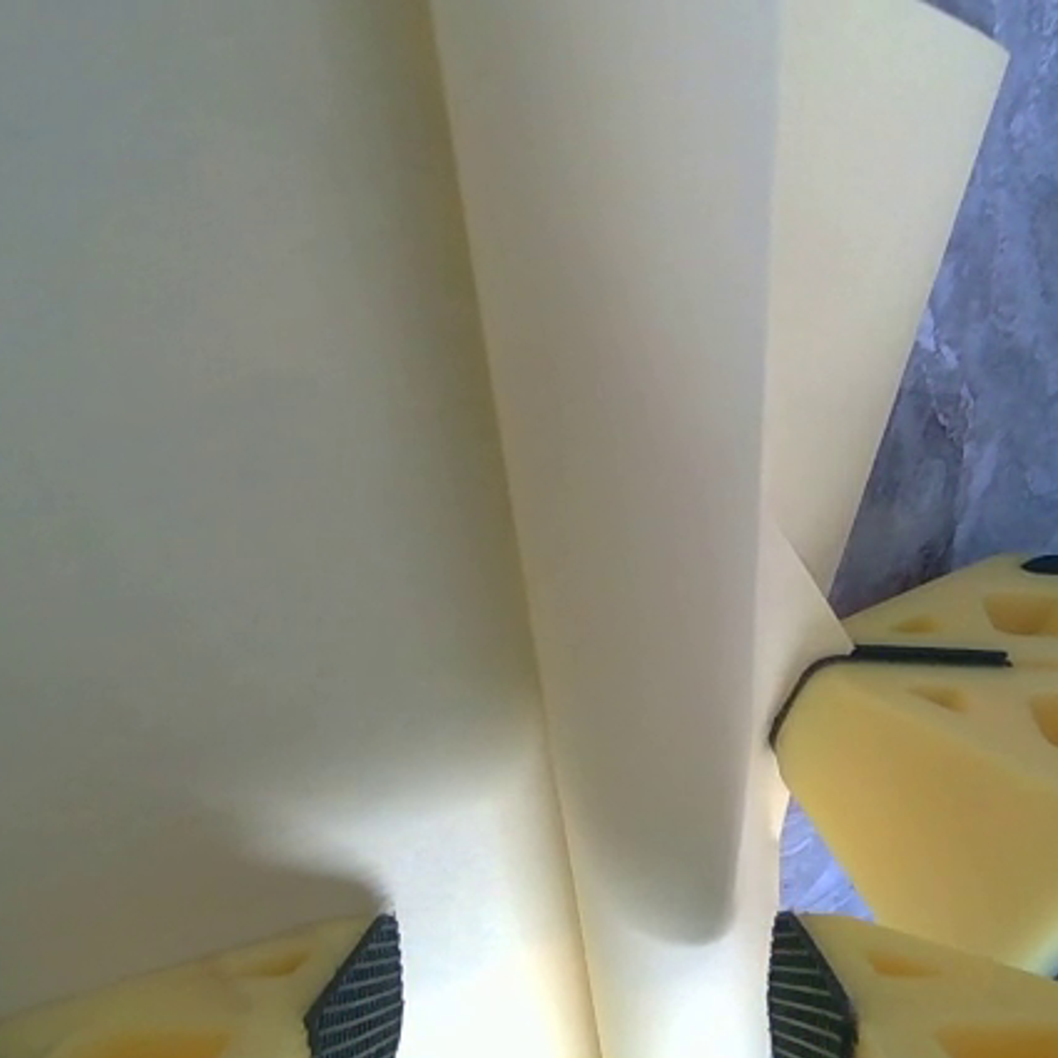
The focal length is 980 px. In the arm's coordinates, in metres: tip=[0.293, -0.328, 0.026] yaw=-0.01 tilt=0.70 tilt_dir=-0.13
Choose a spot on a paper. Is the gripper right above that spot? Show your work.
Paper: at (215, 685)
Spot straight below the gripper: (501, 889)
Gap right in the image ≈ -0.023 m
Gap up in the image ≈ 0.037 m
Image right, in the arm's axes = (cos(yaw), sin(yaw)) = (cos(-0.01), sin(-0.01)) = (1.000, -0.010)
Image up, in the arm's axes = (-sin(yaw), cos(yaw)) = (0.010, 1.000)
Move = gap right × image right + gap up × image up = -0.023 × (1.000, -0.010) + 0.037 × (0.010, 1.000) = (-0.023, 0.037) m
Goal = tip + move = (0.293, -0.328) + (-0.023, 0.037) = (0.270, -0.291) m
Distance to move = √((-0.023)² + 0.037²) = 0.044 m
Lined up (within 0.02 m)? 0.044 ≥ 0.02, so no
